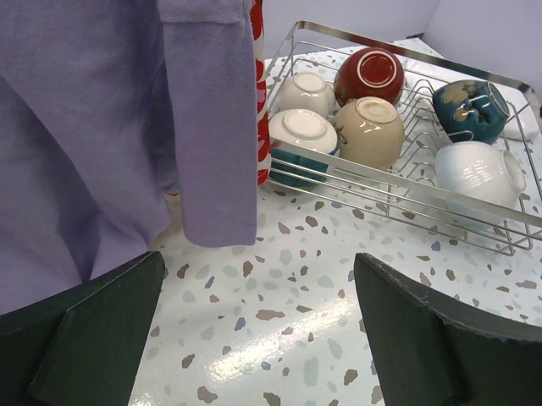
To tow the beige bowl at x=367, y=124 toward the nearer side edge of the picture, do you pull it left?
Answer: no
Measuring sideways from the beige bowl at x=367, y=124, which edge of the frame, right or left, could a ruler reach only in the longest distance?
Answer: left
